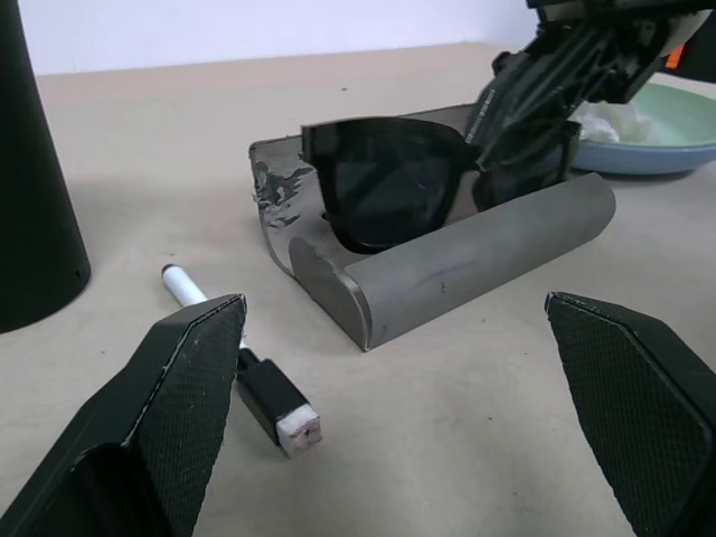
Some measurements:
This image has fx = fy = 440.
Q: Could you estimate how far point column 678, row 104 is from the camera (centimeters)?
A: 37.9 cm.
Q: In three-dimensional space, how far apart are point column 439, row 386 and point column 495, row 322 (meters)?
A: 0.044 m.
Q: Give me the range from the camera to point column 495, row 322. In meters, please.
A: 0.183 m.
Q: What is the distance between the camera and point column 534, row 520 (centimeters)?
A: 11.7 cm.
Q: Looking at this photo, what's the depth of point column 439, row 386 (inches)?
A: 6.1 in.
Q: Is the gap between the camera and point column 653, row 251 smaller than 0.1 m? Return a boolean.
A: False
